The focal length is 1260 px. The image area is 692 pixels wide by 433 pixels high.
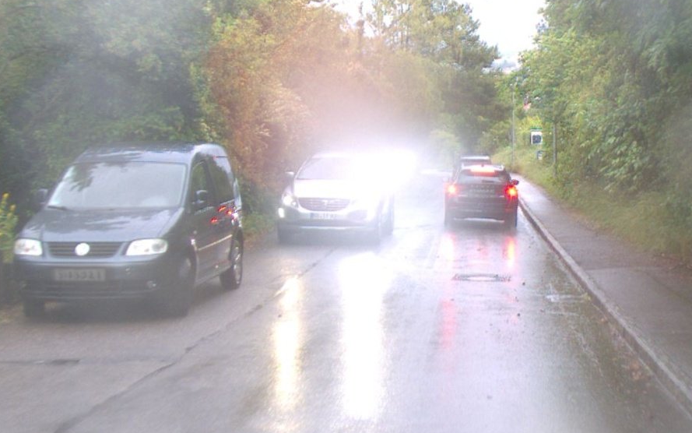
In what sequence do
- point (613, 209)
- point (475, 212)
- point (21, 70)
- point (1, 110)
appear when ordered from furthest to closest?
point (475, 212), point (613, 209), point (21, 70), point (1, 110)

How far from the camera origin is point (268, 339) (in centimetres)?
1148

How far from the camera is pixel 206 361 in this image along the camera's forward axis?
10105 mm

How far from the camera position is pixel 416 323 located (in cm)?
1270

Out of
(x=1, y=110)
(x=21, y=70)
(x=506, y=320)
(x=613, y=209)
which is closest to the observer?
(x=506, y=320)

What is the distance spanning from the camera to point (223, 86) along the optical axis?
21499 millimetres

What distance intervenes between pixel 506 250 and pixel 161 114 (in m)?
7.98

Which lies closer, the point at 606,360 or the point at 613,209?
the point at 606,360

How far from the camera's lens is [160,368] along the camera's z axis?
32.9ft

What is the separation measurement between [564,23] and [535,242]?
10.0 metres

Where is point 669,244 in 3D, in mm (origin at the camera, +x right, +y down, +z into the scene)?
(5142, 444, 19610)

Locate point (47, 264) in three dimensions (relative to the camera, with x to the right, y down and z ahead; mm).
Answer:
(-2970, 453, 13181)

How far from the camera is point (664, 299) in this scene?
1365 centimetres

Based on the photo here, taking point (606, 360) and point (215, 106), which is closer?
point (606, 360)

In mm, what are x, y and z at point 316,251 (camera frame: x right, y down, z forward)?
(-502, 581, 22141)

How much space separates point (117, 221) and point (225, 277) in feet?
10.2

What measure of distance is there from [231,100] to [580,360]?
1296cm

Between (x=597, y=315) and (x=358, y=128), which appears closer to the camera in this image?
(x=597, y=315)

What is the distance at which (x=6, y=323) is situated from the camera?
1301 cm

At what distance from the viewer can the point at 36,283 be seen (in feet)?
43.5

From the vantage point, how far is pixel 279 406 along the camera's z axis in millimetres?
8247

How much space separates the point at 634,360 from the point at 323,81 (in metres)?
21.8

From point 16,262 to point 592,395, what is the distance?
8.27 meters
